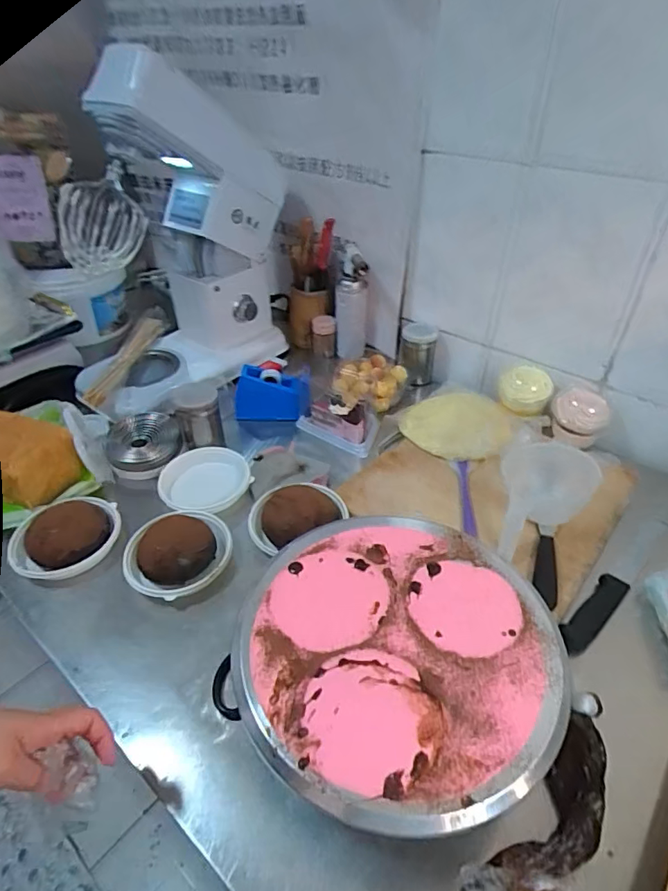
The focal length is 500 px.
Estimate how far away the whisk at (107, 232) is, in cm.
82.8
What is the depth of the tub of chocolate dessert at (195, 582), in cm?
66.9
